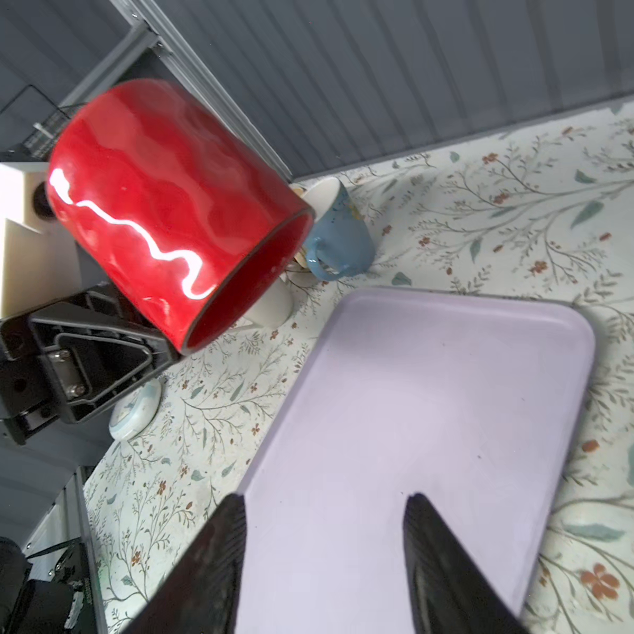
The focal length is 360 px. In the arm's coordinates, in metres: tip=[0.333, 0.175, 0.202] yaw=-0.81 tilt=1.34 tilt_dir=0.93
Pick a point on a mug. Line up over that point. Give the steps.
Mug: pixel (170, 215)
Going straight down, the gripper lands at: (516, 615)
Offset right in the picture ≈ -0.025 m
Offset up in the picture ≈ 0.085 m
Picture right, in the arm's axes = (cos(yaw), sin(yaw)) = (cos(-0.81), sin(-0.81)) = (0.689, -0.724)
Picture up, in the arm's axes = (-sin(yaw), cos(yaw)) = (0.724, 0.689)
Move = offset right × picture right + offset up × picture up = -0.025 × (0.689, -0.724) + 0.085 × (0.724, 0.689) = (0.044, 0.077) m
Goal = tip + move = (0.333, 0.175) + (0.044, 0.077) = (0.377, 0.252) m
Length of the move = √(0.044² + 0.077²) = 0.089 m
Already lined up (within 0.02 m)? 0.089 ≥ 0.02, so no
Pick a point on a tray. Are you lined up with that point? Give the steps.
Tray: pixel (413, 394)
Going straight down, the gripper lands at: (516, 615)
Offset right in the picture ≈ -0.031 m
Offset up in the picture ≈ 0.148 m
Picture right, in the arm's axes = (cos(yaw), sin(yaw)) = (cos(-0.81), sin(-0.81)) = (0.689, -0.724)
Picture up, in the arm's axes = (-sin(yaw), cos(yaw)) = (0.724, 0.689)
Move = offset right × picture right + offset up × picture up = -0.031 × (0.689, -0.724) + 0.148 × (0.724, 0.689) = (0.086, 0.124) m
Goal = tip + move = (0.333, 0.175) + (0.086, 0.124) = (0.419, 0.299) m
Length of the move = √(0.086² + 0.124²) = 0.151 m
Lined up (within 0.02 m)? 0.151 ≥ 0.02, so no
